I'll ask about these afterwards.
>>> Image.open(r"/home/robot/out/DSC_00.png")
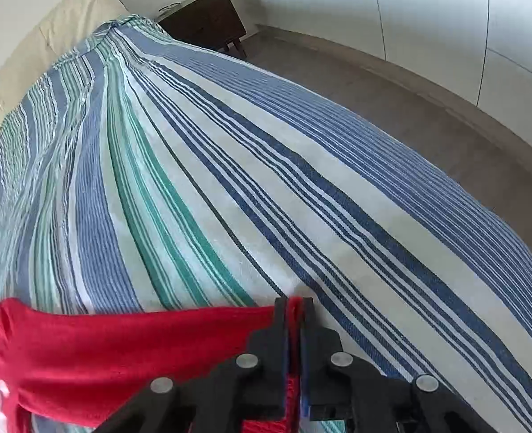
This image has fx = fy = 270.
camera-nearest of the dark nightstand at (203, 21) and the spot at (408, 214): spot at (408, 214)
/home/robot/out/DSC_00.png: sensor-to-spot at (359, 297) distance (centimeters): 11.4
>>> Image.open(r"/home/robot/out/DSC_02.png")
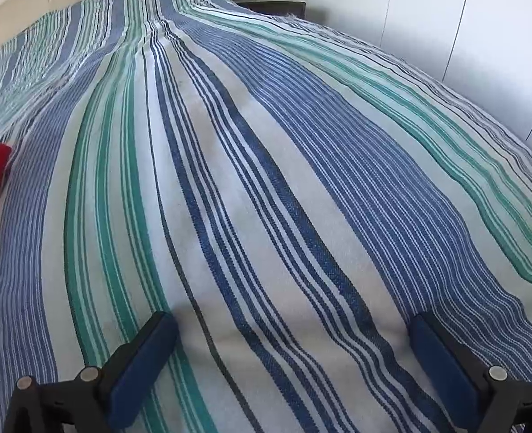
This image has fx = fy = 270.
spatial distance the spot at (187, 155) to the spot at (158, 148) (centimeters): 2.2
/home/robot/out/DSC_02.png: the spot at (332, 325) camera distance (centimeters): 8.5
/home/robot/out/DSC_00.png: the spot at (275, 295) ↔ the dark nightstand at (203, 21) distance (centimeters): 148.8
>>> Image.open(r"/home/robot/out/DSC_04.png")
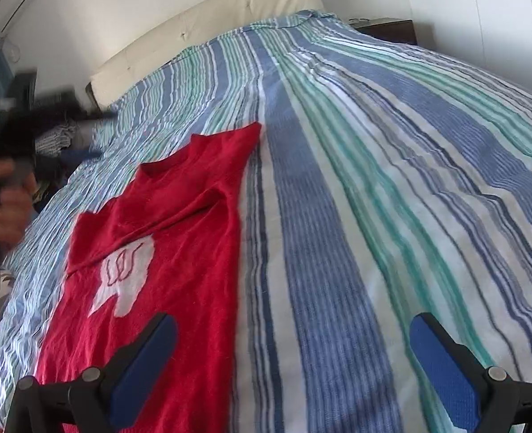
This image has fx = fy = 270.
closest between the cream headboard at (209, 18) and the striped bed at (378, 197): striped bed
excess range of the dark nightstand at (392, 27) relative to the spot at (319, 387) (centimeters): 104.5
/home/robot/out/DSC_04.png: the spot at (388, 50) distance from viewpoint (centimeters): 52.3
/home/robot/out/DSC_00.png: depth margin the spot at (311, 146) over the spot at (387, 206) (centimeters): 3.7
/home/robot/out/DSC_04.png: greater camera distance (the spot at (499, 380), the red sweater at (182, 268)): red sweater at (182, 268)
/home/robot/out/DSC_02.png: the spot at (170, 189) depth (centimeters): 12.6
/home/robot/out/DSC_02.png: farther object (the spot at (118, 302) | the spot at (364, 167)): spot at (364, 167)
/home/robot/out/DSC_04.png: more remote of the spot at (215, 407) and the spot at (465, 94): spot at (465, 94)
